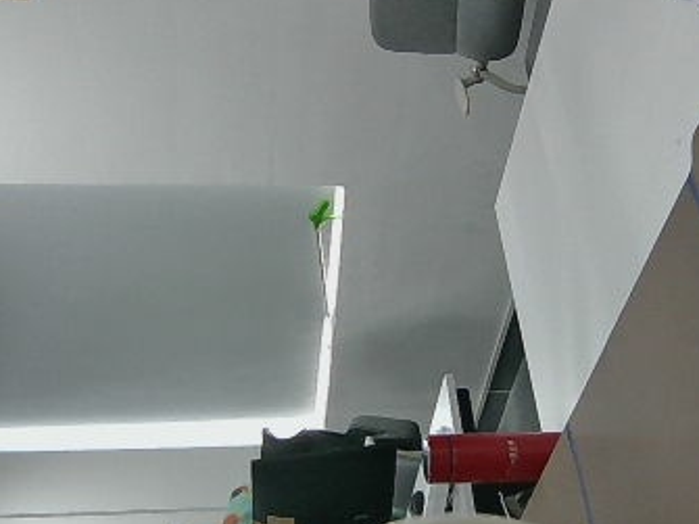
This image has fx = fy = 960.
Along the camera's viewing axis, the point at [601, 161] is 1.241 m out.
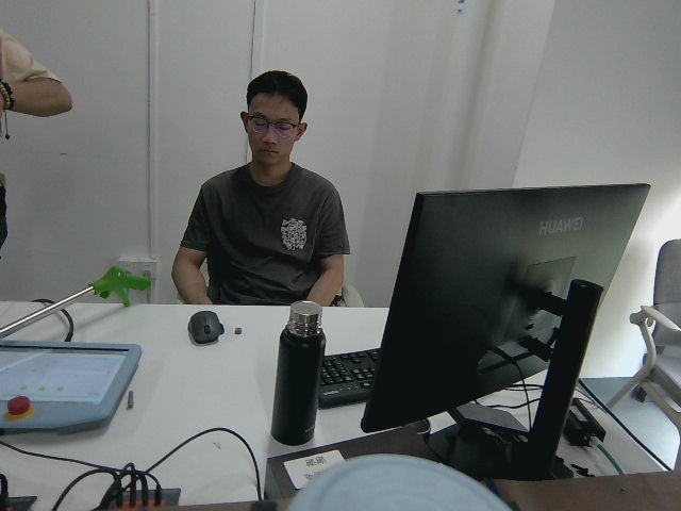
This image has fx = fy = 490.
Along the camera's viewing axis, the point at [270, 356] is 1.007 m out.
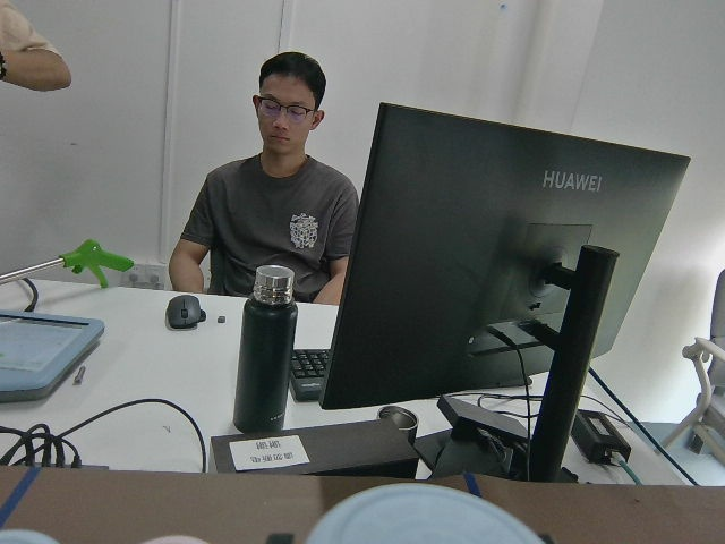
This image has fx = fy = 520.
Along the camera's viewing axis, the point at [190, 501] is 0.446 m out.
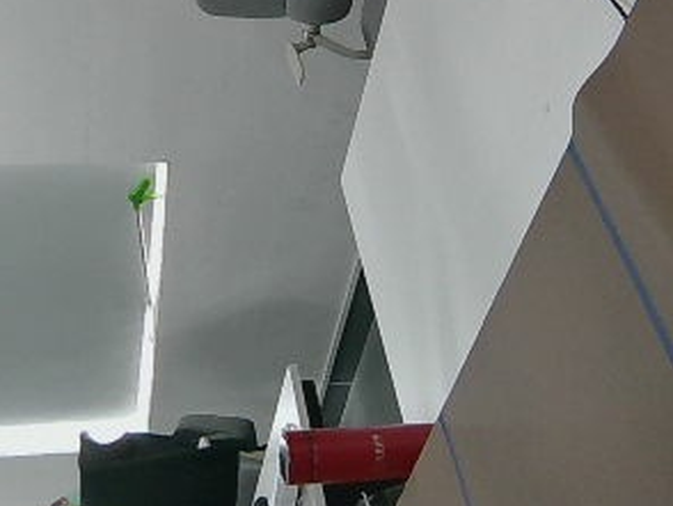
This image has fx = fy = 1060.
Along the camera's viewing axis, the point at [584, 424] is 0.838 m out.
